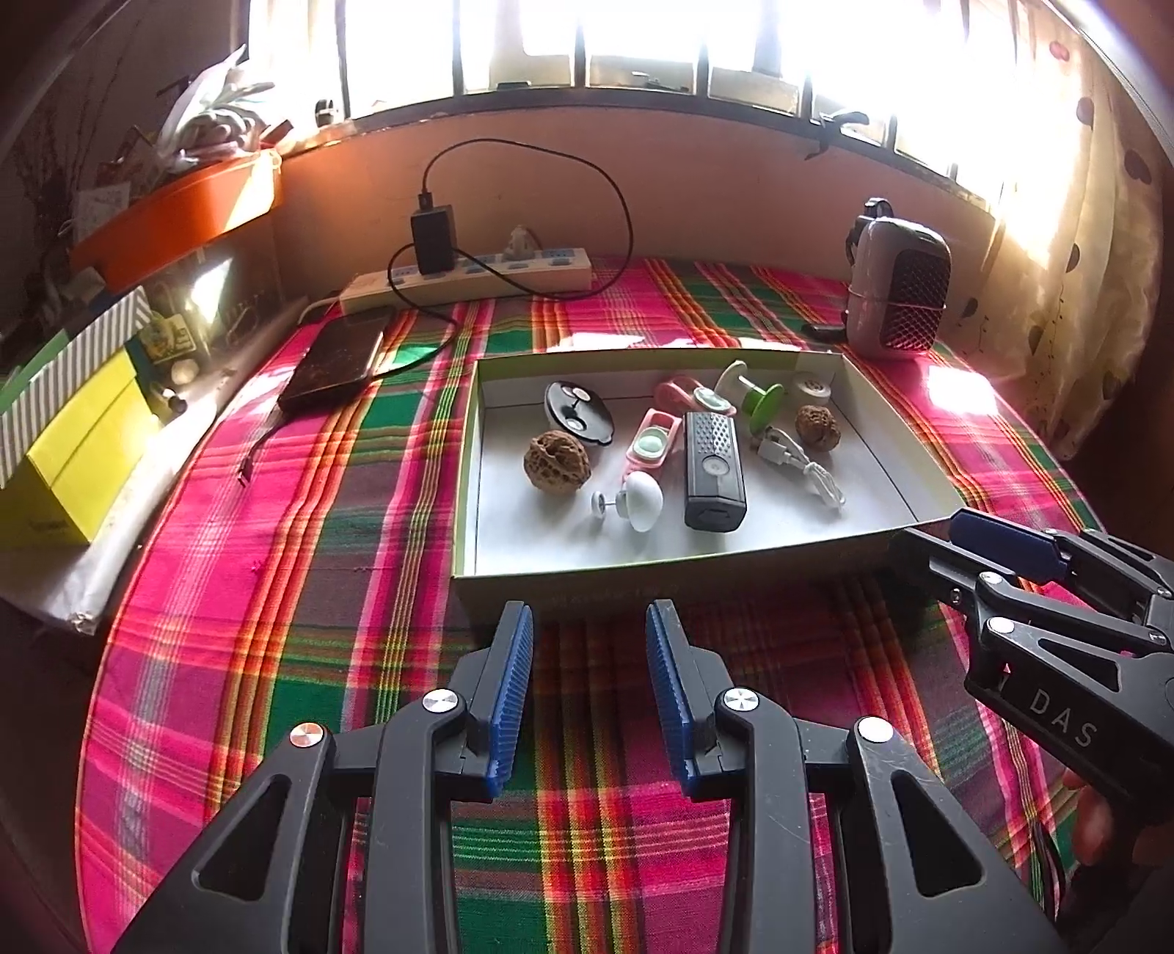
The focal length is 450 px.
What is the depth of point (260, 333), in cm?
39.7
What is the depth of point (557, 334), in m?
0.33
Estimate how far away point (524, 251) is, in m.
0.41
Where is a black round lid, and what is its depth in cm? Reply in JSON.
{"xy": [577, 409], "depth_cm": 23.7}
